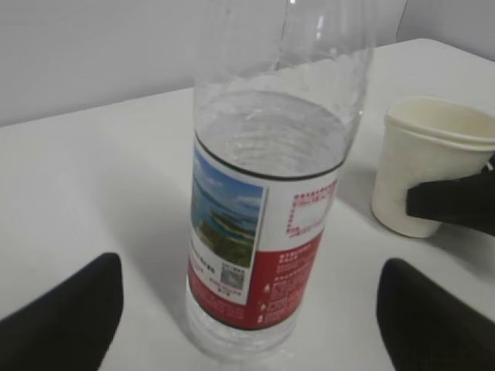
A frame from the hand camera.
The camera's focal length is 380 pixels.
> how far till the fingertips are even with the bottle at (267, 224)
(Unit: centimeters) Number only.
1.8
